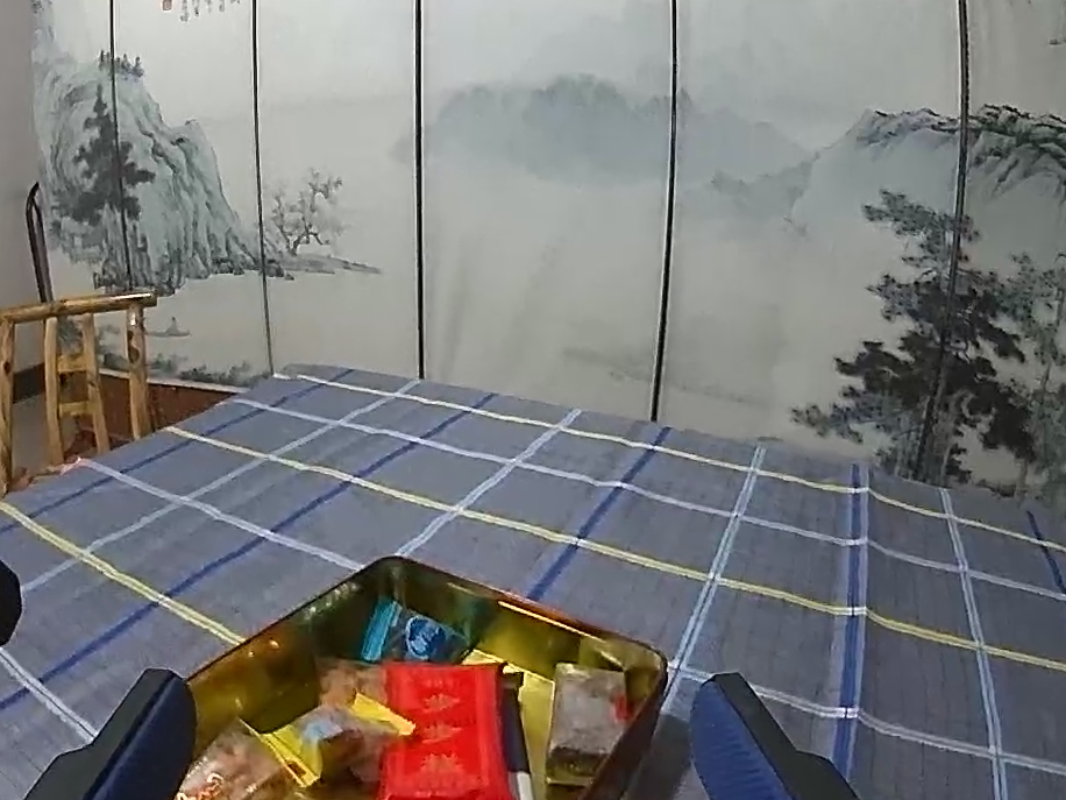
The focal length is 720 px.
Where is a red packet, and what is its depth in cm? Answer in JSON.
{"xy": [439, 779], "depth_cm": 28.5}
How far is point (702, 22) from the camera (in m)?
0.96
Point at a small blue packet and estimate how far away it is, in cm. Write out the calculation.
Position in the image: (400, 631)
Opposite edges: (366, 630), (458, 631)
Apparent size = sqrt((458 - 366)**2 + (631 - 630)**2) = 92 px
Actual size ~ 5.1 cm
Distance from the camera = focal length * actual size / apparent size = 720 * 5.1 / 92 = 39.9 cm
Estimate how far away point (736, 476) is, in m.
0.64
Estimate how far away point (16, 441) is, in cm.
243.0
